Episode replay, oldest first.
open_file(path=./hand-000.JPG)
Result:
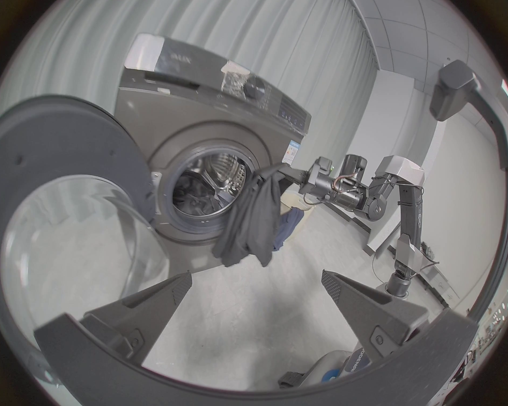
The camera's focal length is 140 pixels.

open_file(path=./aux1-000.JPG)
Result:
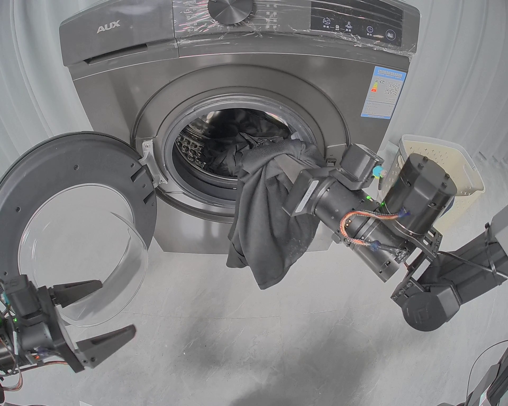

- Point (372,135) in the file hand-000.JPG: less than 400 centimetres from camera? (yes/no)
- yes
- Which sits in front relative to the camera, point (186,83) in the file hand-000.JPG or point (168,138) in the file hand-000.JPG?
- point (186,83) in the file hand-000.JPG
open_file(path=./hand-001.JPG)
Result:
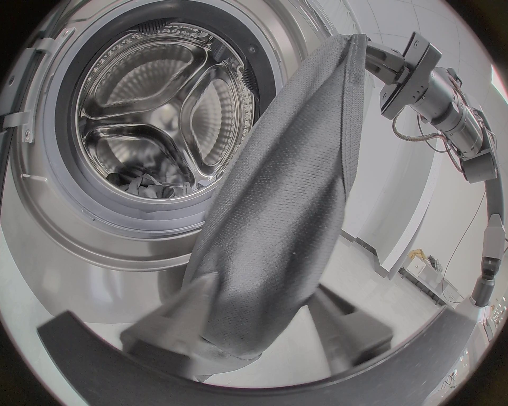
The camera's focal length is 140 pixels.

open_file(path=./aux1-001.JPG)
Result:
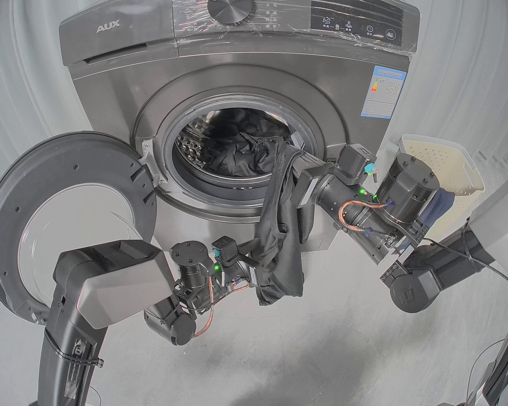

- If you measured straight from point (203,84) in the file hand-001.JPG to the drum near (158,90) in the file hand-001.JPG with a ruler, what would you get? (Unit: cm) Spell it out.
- thirteen centimetres
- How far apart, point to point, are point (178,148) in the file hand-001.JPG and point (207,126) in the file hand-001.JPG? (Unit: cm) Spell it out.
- twelve centimetres
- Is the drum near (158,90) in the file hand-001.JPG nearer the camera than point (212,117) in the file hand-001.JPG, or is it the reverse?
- the drum near (158,90) in the file hand-001.JPG
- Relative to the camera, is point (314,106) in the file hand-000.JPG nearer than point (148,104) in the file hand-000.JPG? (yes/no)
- no
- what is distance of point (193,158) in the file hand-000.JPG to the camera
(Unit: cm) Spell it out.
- thirty-three centimetres
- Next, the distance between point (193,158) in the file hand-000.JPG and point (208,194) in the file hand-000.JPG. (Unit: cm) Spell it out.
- forty-eight centimetres
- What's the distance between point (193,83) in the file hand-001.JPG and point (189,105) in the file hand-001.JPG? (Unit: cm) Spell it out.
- seven centimetres
